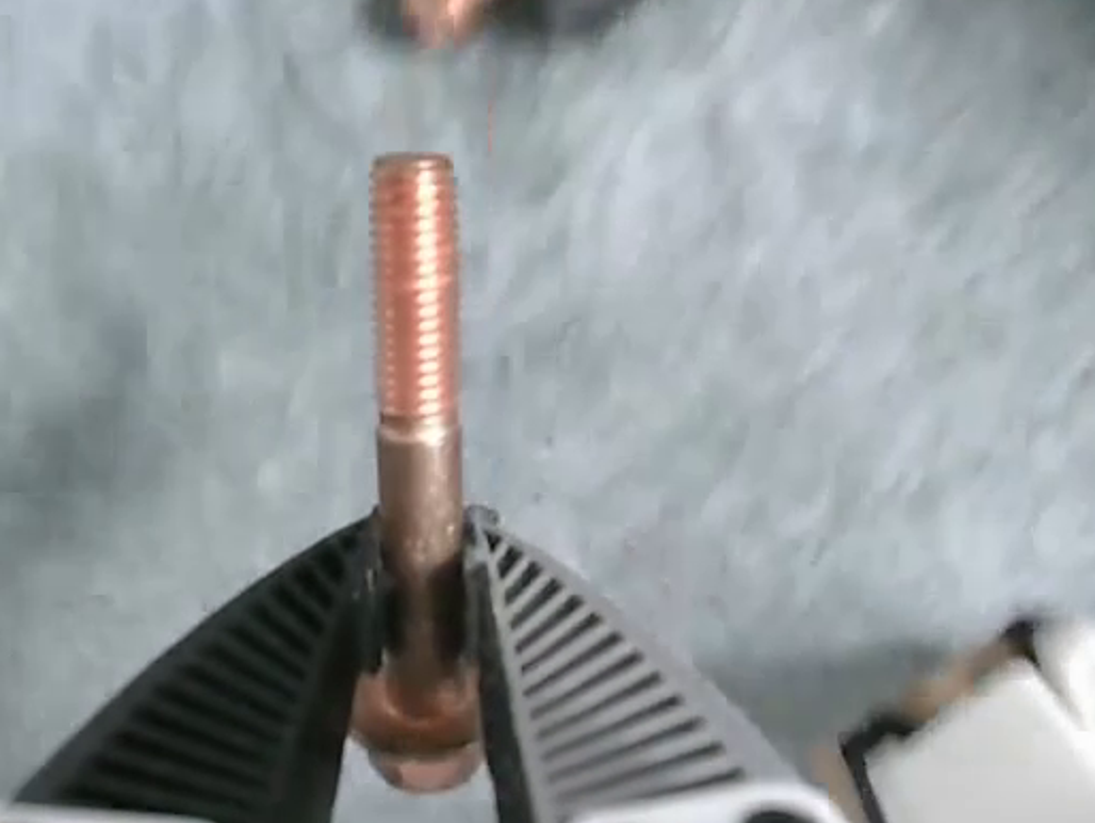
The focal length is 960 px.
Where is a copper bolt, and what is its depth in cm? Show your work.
Location: (414, 305)
Opposite edges: (397, 156), (417, 789)
Apparent size = √((417 − 397)² + (789 − 156)²) = 633 px
Actual size ≈ 8.3 cm
Depth = focal length × actual size / apparent size = 960 × 8.3 / 633 = 12.6 cm
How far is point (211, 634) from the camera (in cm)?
10.7
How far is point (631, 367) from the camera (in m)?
0.214
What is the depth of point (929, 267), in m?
0.202
